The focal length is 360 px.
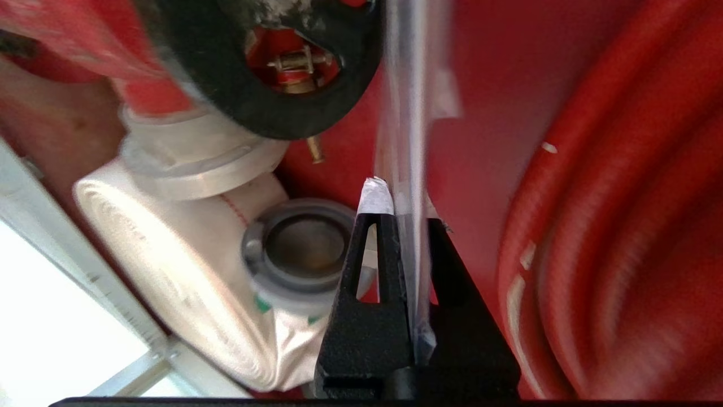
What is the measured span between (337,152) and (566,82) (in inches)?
6.79

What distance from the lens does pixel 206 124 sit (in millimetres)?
212

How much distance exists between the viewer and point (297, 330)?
1.056 ft

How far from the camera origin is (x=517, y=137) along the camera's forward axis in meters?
0.197

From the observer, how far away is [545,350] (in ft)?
0.663

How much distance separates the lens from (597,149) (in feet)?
0.449

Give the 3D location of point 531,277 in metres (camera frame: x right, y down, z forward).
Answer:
(0.083, 0.036, 0.183)

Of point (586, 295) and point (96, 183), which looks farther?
point (96, 183)

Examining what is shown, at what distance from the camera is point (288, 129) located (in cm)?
14.9

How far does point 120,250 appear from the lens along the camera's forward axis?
35.4 cm

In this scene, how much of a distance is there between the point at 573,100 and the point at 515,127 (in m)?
0.055

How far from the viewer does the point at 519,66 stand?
0.573 ft

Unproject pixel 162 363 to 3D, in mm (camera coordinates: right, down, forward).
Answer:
(-238, 186, 430)

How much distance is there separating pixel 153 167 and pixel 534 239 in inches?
8.47

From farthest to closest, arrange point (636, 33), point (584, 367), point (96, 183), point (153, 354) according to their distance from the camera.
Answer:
point (153, 354), point (96, 183), point (584, 367), point (636, 33)

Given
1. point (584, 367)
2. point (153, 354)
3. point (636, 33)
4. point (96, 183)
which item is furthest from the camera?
point (153, 354)

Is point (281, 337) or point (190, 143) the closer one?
point (190, 143)

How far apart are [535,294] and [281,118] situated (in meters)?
0.151

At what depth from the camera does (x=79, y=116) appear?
0.313 meters

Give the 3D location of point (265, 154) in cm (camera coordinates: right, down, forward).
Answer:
(-6.1, -3.1, 22.8)

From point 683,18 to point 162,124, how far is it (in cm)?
23.2

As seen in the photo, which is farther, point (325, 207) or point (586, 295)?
point (325, 207)

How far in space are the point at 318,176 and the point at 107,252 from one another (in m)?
0.230
